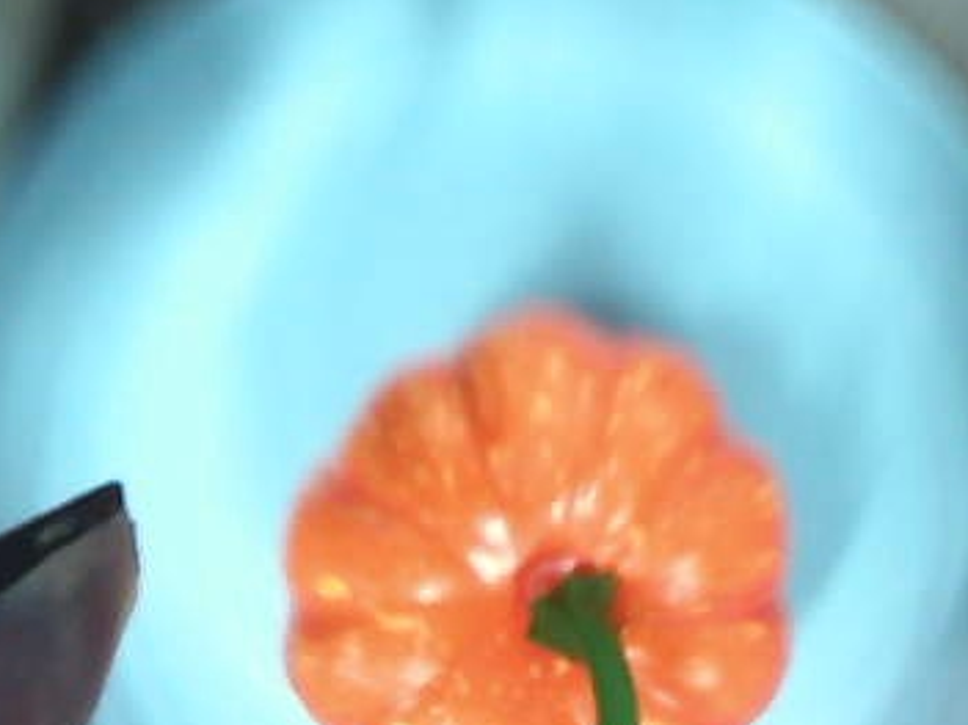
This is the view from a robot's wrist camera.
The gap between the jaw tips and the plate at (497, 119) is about 12.1cm.
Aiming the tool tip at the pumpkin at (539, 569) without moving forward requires 0.5cm to the left and 2.9cm down.
